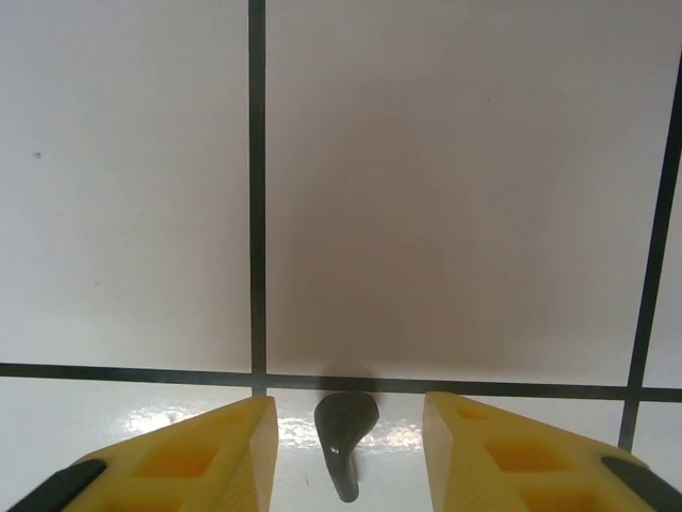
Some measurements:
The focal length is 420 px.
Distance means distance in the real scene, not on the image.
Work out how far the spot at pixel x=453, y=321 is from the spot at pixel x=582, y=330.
Approx. 34 millimetres
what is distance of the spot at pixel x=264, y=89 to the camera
Approx. 99 millimetres
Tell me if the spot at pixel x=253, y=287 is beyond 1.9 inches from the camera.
Yes
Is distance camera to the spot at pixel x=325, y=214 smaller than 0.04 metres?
No
